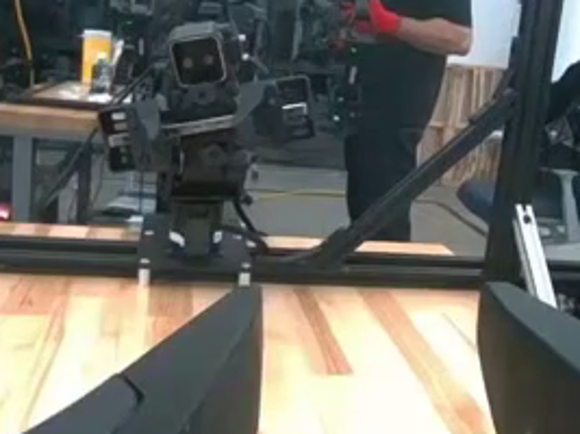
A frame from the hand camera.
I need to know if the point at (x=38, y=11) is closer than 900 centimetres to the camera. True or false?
True.
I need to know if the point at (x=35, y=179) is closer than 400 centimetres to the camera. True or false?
True.
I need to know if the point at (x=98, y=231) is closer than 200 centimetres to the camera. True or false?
True.
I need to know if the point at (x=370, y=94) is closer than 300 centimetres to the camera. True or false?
True.
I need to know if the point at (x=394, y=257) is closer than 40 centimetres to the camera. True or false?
False.
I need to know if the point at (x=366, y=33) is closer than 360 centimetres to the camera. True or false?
True.
